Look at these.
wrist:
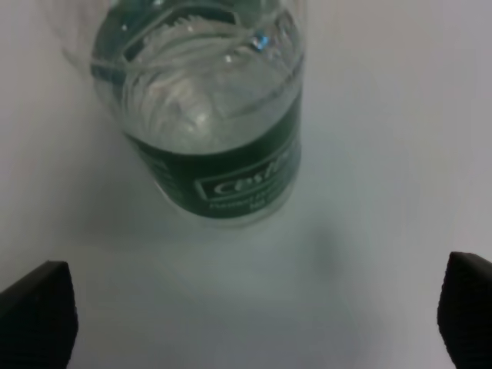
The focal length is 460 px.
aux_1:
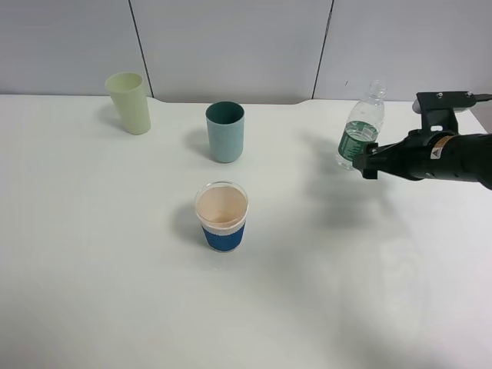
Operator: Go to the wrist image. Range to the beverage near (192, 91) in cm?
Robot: 19.9
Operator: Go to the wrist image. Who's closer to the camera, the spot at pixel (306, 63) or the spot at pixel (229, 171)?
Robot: spot at pixel (229, 171)
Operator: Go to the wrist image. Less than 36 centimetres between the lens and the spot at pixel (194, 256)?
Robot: Yes
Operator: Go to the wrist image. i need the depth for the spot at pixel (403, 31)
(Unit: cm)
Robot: 22.6
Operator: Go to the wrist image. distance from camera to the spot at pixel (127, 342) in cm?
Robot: 17.5
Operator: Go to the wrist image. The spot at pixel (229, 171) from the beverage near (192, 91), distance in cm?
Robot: 8.3
